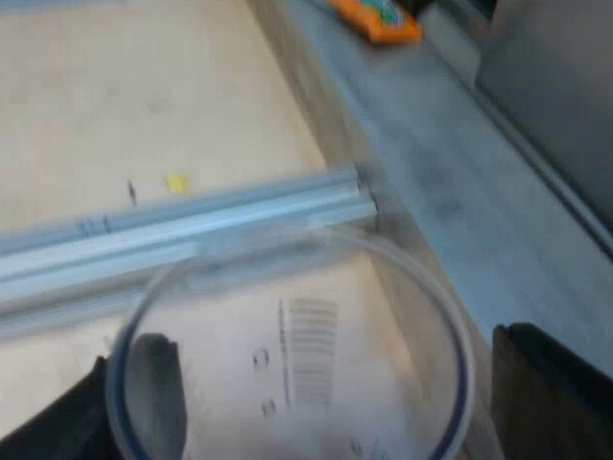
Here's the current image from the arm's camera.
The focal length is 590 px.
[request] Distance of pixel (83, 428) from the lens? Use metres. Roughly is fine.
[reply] The estimated depth of pixel (83, 428) from the camera is 0.08 m.
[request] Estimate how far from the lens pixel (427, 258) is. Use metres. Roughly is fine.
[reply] Pixel (427, 258) has a depth from the camera of 0.19 m.
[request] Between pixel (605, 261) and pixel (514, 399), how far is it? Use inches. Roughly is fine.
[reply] A straight line from pixel (514, 399) to pixel (605, 261) would be 4 in long.
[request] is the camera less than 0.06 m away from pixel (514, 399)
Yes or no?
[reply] No
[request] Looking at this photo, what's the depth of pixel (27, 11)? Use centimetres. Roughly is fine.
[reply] Pixel (27, 11) is at a depth of 40 cm.
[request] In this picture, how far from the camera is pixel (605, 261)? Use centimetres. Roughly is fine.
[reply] Looking through the camera, pixel (605, 261) is about 18 cm away.
